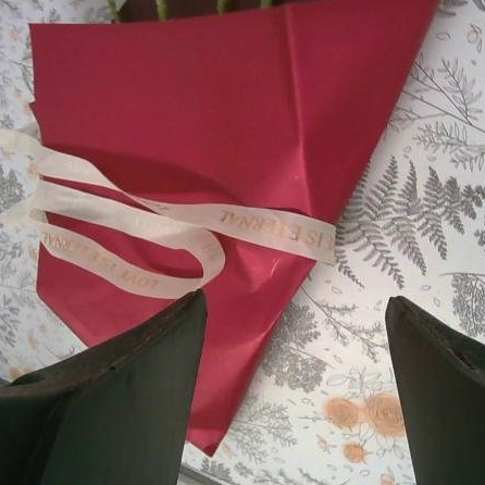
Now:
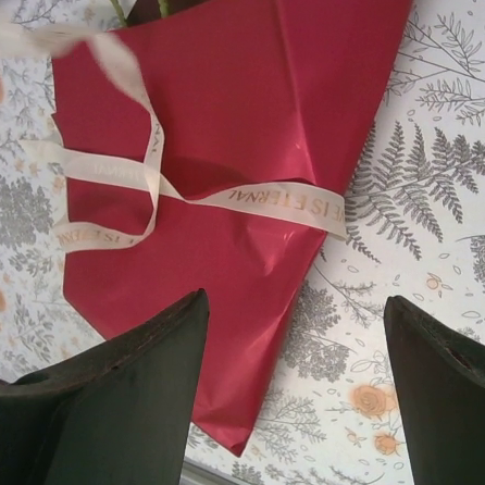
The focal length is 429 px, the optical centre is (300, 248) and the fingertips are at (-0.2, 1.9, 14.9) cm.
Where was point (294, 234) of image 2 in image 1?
[283, 259]
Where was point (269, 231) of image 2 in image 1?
[258, 253]
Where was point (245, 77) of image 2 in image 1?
[245, 99]
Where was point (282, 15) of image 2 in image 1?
[292, 48]
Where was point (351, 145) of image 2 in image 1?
[348, 178]
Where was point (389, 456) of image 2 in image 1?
[357, 463]
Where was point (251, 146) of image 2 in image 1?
[246, 167]
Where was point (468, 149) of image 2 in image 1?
[458, 191]
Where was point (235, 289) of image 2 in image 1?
[219, 302]
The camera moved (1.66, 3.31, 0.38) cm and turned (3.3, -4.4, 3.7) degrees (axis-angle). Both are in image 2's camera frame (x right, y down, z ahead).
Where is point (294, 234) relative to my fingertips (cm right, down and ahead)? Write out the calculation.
Match in image 1: (283, 259)
Lens distortion: small
Corrected for the turn = (283, 259) rotated by (-3.3, 4.4, -3.7) degrees = (317, 284)
Parallax in y = 284 - 234 = 50 px
Pixels from centre = 284 - 248 = 36 px
Depth = (focal length * move down - pixels from centre * move ahead) / parallax = (429 * 3.31 - 36 * 0.38) / 50 = (1419.99 - 13.68) / 50 = 1406.31 / 50 = 28.1 cm
Right of the camera = (x - centre x) * depth / focal length = (294 - 300) * 28.1 / 429 = -0.4 cm
Down from the camera = (y - centre y) * depth / focal length = (234 - 248) * 28.1 / 429 = -0.9 cm
Offset = (right, down, depth) - fingertips = (-0.4, -0.9, 28.1) - (-0.2, 1.9, 14.9) = (-0.2, -2.8, 13.2) cm
Would the fingertips close on that exact spot? no
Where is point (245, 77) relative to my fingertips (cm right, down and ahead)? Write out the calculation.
Match in image 1: (245, 99)
Lens distortion: small
Corrected for the turn = (245, 99) rotated by (-3.3, 4.4, -3.7) degrees = (270, 130)
Parallax in y = 130 - 77 = 53 px
Pixels from centre = 130 - 248 = -118 px
Depth = (focal length * move down - pixels from centre * move ahead) / parallax = (429 * 3.31 - (-118) * 0.38) / 53 = (1419.99 - (-44.84)) / 53 = 1464.83 / 53 = 27.6 cm
Right of the camera = (x - centre x) * depth / focal length = (245 - 300) * 27.6 / 429 = -3.5 cm
Down from the camera = (y - centre y) * depth / focal length = (77 - 248) * 27.6 / 429 = -11.0 cm
Offset = (right, down, depth) - fingertips = (-3.5, -11.0, 27.6) - (-0.2, 1.9, 14.9) = (-3.3, -12.9, 12.7) cm
Would the fingertips close on that exact spot? no
